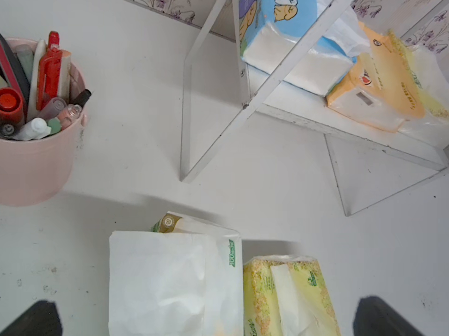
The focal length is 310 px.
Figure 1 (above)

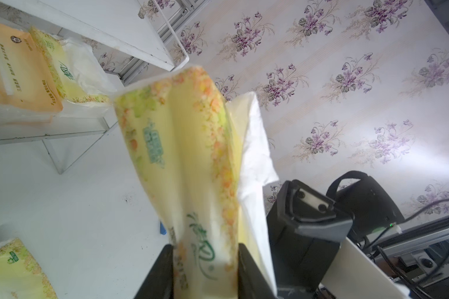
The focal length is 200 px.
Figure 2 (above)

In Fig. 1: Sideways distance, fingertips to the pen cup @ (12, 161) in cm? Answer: The TCP must translate sideways to align with the pen cup @ (12, 161), by 14.7 centimetres to the left.
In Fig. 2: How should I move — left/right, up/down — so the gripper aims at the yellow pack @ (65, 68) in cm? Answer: In the wrist camera view, aligning the jaws with the yellow pack @ (65, 68) takes a move of 22.0 centimetres to the left and 4.4 centimetres up.
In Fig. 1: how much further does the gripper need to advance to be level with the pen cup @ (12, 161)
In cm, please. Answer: Along where the gripper points, the separation between its tips and the pen cup @ (12, 161) is 13.6 centimetres.
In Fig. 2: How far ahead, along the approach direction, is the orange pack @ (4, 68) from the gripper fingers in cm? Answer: Depth-wise, along the approach, the orange pack @ (4, 68) lies in front of the fingers by 18.1 centimetres.
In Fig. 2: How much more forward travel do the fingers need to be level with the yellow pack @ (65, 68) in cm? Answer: Projected onto the approach axis, the distance from the fingertips to the yellow pack @ (65, 68) comes to 26.2 centimetres.
